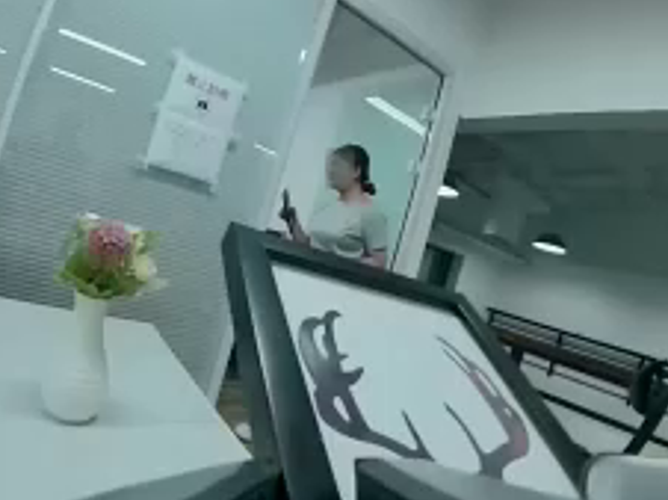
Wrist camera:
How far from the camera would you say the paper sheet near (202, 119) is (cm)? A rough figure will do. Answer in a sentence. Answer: The z-distance from the camera to the paper sheet near (202, 119) is 184 cm.
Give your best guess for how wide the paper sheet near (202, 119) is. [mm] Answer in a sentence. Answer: From the image, the width of the paper sheet near (202, 119) is estimated at 351 mm.
